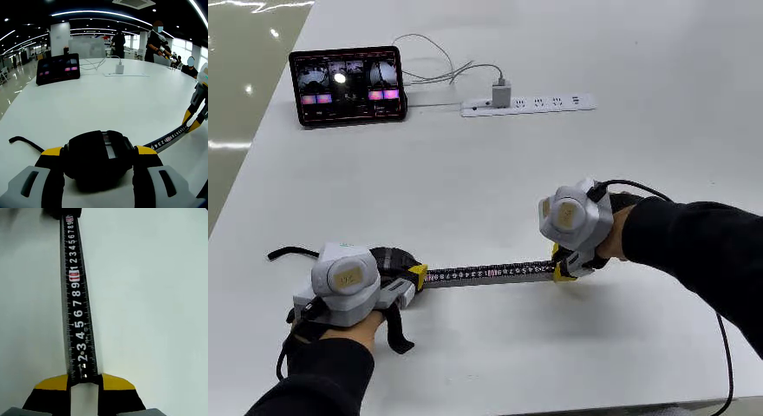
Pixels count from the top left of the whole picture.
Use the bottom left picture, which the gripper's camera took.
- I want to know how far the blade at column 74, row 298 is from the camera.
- I'd say 130mm.
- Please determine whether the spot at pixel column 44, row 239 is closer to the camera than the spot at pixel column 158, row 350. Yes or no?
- no
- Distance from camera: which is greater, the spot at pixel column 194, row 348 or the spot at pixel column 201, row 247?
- Looks like the spot at pixel column 201, row 247.
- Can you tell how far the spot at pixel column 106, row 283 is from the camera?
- I'd say 156mm.
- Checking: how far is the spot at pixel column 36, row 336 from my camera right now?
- 135mm, roughly.
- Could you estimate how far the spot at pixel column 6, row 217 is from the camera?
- Approximately 184mm.
